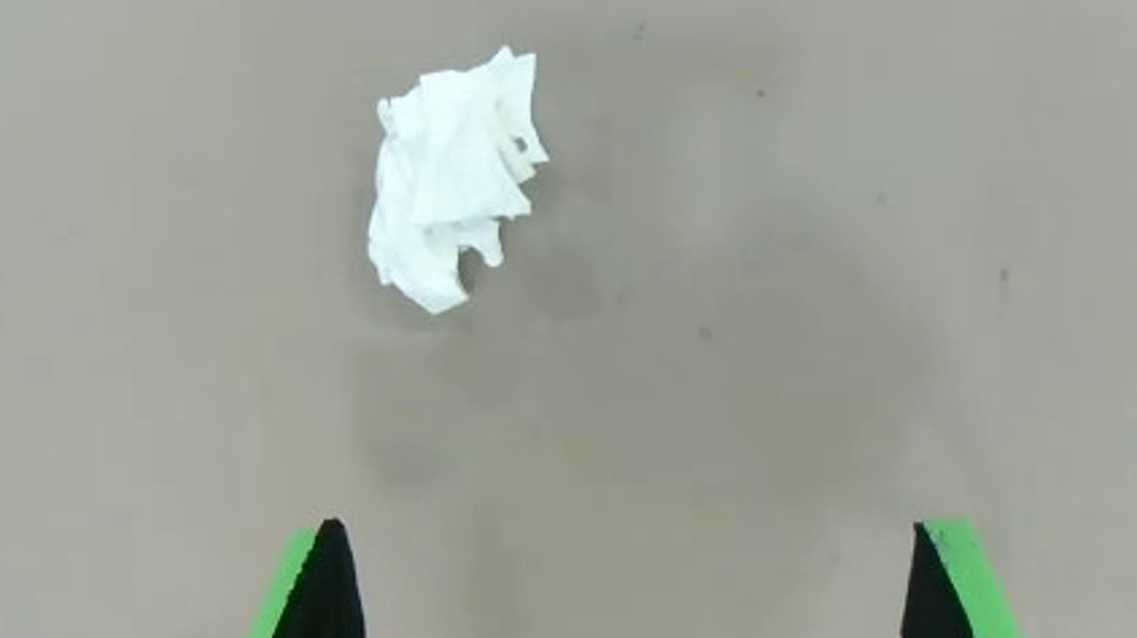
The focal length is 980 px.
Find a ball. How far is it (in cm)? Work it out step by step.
Position in the image: (453, 179)
Edge pixels: (447, 309), (468, 68)
Apparent size = √((468 - 447)² + (309 - 68)²) = 242 px
True size ≈ 6.4 cm
Depth = focal length × true size / apparent size = 980 × 6.4 / 242 = 25.9 cm
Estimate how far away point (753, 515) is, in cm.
27.8
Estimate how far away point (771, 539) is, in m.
0.279
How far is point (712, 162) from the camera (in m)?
0.272
